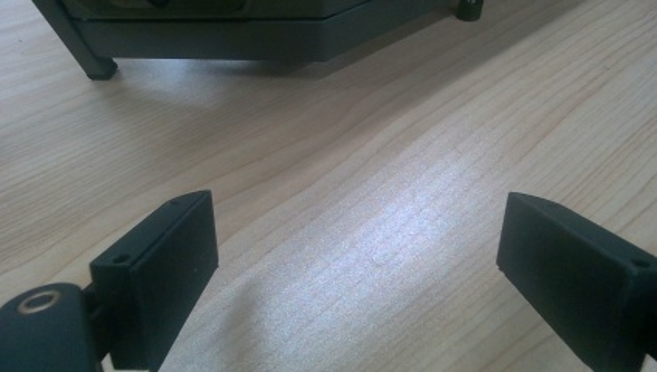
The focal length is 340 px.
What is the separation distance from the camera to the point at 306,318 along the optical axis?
75mm

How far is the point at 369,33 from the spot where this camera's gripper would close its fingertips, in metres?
0.061

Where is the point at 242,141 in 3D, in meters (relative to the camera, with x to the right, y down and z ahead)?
(-0.028, -0.015, 0.111)

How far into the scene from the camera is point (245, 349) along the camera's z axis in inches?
2.84

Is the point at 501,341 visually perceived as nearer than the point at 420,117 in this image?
Yes

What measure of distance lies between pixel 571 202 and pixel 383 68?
7.9 cm

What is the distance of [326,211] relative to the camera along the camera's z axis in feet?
0.304

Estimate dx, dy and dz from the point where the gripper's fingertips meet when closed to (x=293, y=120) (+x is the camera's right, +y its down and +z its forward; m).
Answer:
(-0.022, -0.030, 0.003)

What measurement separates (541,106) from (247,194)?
103 mm

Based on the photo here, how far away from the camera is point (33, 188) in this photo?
0.103 m

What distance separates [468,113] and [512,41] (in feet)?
0.181

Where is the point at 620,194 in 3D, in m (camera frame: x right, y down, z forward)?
(0.081, 0.002, 0.092)

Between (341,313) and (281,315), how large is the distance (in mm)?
14

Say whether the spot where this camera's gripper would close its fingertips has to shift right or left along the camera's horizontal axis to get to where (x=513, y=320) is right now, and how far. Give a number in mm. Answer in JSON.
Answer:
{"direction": "right", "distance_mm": 31}

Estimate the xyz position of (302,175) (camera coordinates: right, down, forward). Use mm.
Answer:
(-8, -3, 101)

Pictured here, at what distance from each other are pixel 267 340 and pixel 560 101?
121 millimetres

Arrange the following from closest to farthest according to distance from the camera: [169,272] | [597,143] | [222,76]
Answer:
[169,272] → [597,143] → [222,76]

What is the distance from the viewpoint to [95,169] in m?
0.106

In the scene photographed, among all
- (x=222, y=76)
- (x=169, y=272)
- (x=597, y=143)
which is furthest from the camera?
(x=222, y=76)

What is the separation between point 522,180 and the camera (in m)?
0.096

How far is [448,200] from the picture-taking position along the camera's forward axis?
93 mm

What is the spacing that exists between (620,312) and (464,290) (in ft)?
0.114

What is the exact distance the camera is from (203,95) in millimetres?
127

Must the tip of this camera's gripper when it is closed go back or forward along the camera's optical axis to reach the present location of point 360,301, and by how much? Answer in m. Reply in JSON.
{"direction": "back", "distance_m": 0.036}

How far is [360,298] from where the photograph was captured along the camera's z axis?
78mm

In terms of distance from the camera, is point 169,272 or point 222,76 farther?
point 222,76

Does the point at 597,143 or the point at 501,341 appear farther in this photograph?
the point at 597,143
